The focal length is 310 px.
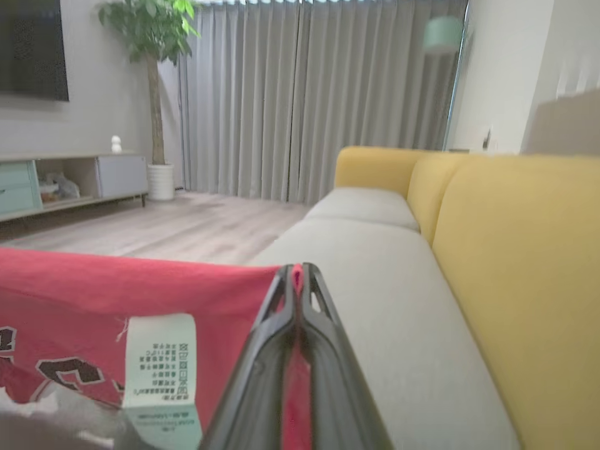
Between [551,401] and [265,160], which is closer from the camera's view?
[551,401]

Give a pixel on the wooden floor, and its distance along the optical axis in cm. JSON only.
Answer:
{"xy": [175, 225], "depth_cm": 232.1}

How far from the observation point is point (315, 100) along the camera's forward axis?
10.675 feet

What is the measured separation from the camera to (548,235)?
0.46 meters

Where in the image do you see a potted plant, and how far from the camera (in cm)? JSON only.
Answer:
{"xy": [151, 37], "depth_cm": 274.0}

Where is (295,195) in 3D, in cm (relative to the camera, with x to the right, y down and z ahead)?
(-5.3, -32.4, 351.3)

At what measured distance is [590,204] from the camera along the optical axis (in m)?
0.40

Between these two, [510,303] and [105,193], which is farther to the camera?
[105,193]

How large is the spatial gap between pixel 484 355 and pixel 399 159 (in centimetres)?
200.2

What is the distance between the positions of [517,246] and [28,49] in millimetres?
2842

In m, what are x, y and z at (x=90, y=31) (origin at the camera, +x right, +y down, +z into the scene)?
(-1.639, -1.515, 2.432)

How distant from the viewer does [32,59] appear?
2008 mm

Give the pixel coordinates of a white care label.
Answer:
(159,369)

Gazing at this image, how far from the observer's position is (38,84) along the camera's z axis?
2068 mm

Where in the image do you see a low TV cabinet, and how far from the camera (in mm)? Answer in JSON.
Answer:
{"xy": [19, 184], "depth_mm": 1768}

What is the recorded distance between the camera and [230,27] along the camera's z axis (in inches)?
130.87

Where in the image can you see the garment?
(50, 293)

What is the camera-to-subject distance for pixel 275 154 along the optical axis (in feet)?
11.40

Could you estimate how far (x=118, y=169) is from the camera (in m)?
2.48

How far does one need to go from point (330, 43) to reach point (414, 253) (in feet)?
9.30

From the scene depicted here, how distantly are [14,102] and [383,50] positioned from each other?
295.9 cm

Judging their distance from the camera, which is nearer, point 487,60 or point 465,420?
point 465,420
